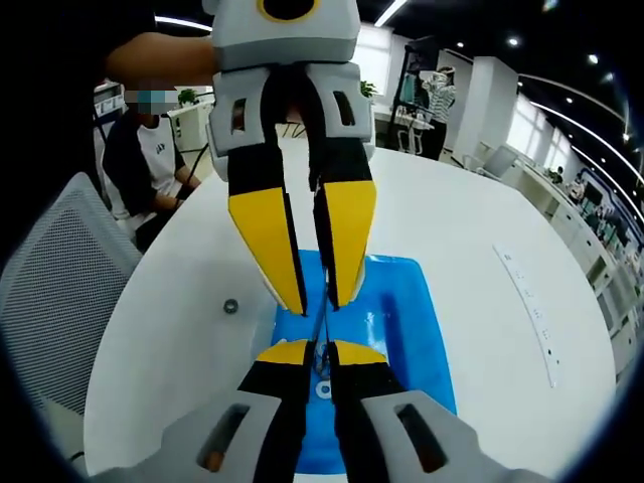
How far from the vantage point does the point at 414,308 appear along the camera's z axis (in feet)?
0.56

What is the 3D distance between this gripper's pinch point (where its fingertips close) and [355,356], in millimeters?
42

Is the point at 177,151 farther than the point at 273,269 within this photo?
Yes

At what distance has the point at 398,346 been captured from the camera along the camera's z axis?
171 mm

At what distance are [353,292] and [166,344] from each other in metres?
0.19

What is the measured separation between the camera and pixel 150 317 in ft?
0.53

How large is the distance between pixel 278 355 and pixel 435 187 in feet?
1.67

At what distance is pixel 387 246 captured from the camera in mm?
280

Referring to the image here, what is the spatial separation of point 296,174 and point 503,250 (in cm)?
44.9

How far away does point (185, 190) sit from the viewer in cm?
75.2

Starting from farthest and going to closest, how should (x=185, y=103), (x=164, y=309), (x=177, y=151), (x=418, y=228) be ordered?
(x=185, y=103), (x=177, y=151), (x=418, y=228), (x=164, y=309)

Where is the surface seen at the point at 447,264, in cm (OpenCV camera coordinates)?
(17.6, 2.6, 26.5)

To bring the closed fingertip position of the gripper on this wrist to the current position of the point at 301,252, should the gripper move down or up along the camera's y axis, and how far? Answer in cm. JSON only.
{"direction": "up", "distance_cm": 5.6}

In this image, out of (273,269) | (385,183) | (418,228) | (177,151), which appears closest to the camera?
(273,269)

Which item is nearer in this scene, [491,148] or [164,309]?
[164,309]

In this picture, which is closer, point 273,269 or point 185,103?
point 273,269

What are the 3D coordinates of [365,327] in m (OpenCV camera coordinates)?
(0.040, 0.077, 0.188)

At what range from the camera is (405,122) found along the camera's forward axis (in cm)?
171.7

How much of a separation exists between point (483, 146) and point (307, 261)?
397.7 centimetres

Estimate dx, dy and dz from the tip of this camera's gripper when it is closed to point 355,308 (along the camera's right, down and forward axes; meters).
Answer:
(0.028, 0.000, 0.078)

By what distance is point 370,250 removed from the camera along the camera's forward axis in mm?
271

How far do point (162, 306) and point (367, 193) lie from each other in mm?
228

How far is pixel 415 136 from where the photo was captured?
190.5 centimetres

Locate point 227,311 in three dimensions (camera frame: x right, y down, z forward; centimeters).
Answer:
(-9.3, 6.4, 18.6)

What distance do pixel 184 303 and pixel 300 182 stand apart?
0.29m

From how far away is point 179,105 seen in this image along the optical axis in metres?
2.30

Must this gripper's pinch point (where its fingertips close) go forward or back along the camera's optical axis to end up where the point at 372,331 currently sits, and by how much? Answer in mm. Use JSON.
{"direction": "forward", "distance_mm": 60}
